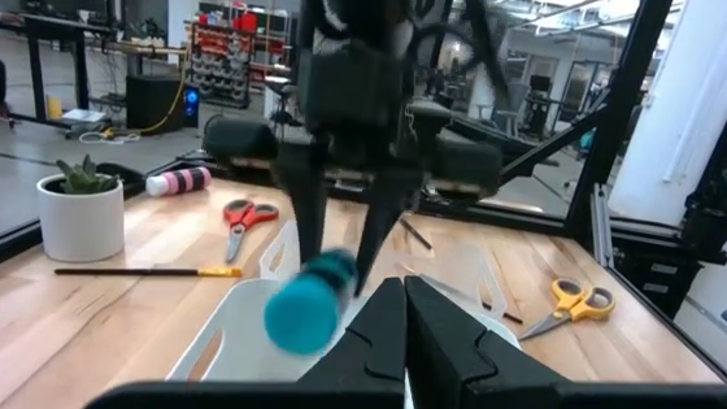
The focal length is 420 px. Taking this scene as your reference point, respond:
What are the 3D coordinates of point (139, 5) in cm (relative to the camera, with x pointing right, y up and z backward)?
(-213.4, 189.0, -405.2)

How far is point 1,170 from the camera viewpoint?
2892mm

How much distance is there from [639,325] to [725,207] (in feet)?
1.302

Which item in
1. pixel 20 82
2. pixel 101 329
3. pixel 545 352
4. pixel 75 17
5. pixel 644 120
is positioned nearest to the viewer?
pixel 101 329

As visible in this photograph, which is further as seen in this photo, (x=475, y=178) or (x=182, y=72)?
(x=182, y=72)

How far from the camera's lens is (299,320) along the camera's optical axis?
0.176 m

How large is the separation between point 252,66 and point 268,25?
0.419 m

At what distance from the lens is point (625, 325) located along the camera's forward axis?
1.581 feet

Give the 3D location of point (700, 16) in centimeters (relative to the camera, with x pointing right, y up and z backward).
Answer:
(246.7, 137.8, -308.9)

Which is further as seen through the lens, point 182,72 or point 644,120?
point 182,72

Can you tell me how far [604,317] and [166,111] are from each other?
4.382 meters

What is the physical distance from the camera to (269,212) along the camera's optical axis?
0.634 meters

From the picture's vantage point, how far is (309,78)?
0.210 metres

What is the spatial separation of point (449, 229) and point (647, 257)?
366mm

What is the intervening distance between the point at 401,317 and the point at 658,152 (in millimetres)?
4040

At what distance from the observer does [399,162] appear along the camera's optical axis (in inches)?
9.68

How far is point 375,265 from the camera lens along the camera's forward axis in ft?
1.752

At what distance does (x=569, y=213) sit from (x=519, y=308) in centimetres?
34.6

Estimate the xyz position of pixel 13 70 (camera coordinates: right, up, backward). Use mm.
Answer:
(-3413, 1303, -4128)

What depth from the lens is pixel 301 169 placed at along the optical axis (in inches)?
9.96

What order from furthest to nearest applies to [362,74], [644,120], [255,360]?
[644,120] > [255,360] > [362,74]

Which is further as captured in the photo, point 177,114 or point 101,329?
point 177,114

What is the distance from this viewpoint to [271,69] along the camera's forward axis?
4209 mm
